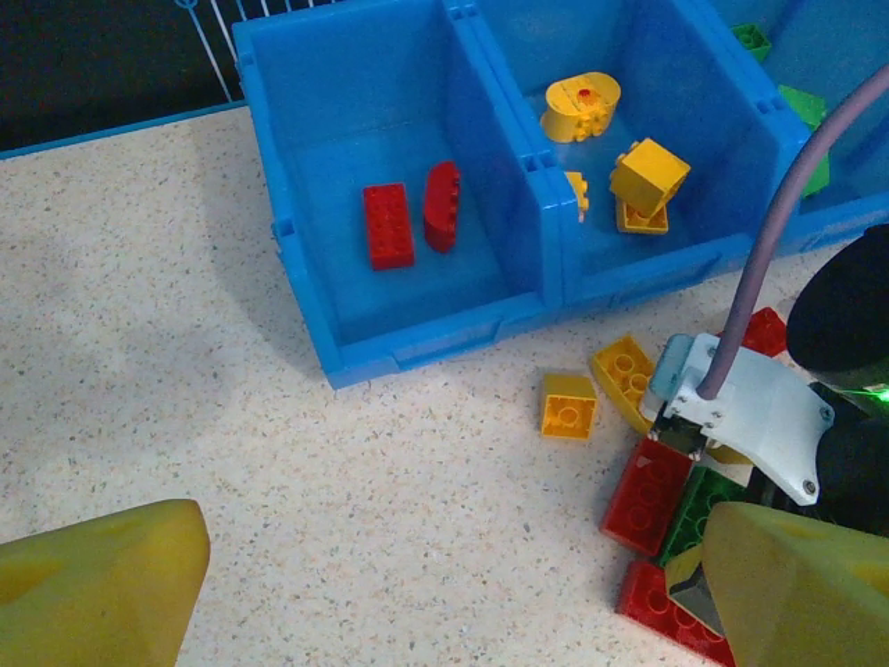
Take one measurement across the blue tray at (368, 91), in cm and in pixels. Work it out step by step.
Physical span ≈ 31.6 cm
Edge pixels: (273, 209), (771, 80)
Apparent span = √((771 - 273)² + (209 - 80)²) = 514 px
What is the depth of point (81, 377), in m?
0.374
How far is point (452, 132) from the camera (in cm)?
43.6
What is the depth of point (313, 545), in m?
0.331
